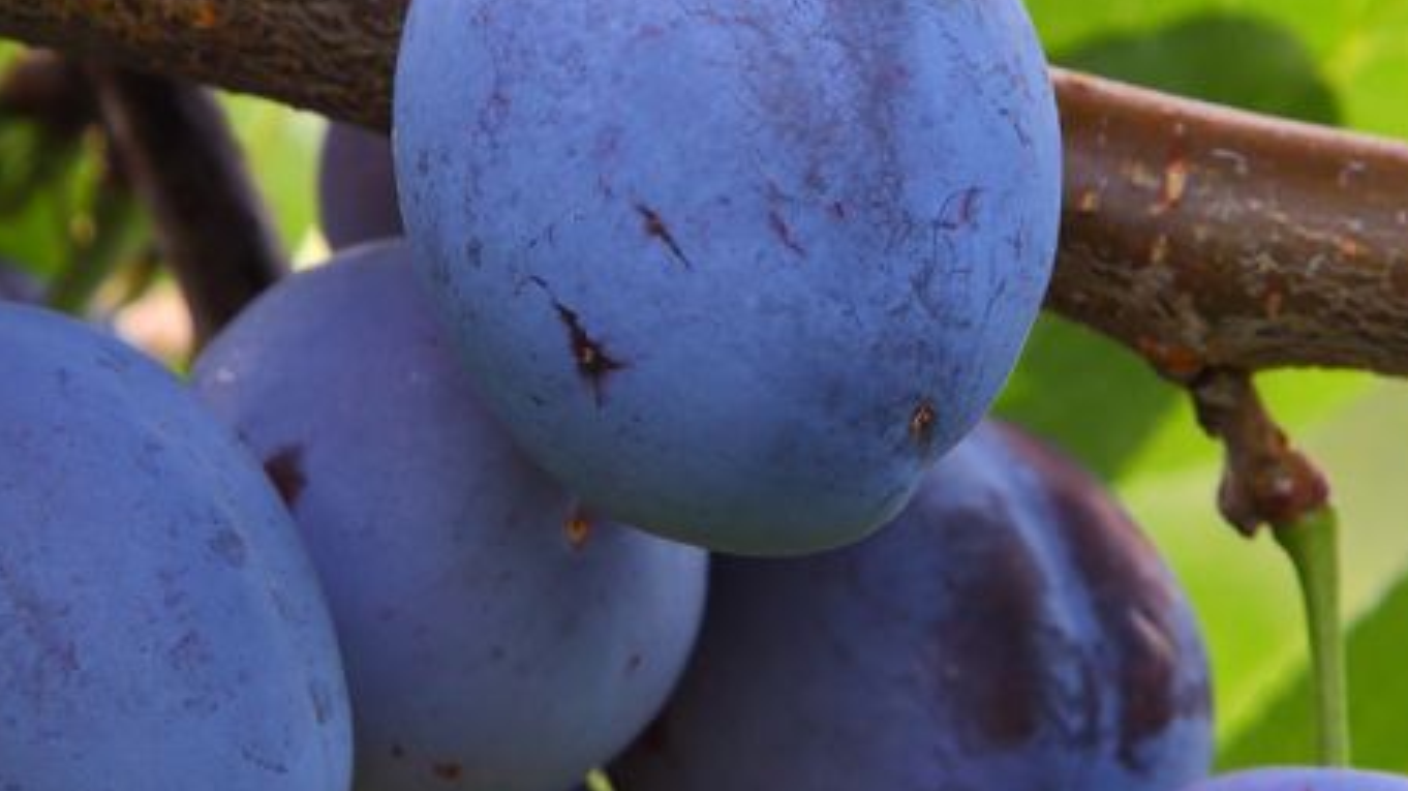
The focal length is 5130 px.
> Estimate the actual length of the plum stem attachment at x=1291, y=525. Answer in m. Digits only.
0.02
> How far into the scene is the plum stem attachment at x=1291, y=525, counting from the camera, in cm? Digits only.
29
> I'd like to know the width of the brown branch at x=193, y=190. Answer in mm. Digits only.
6
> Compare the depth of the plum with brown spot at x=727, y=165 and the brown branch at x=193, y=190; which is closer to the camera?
plum with brown spot
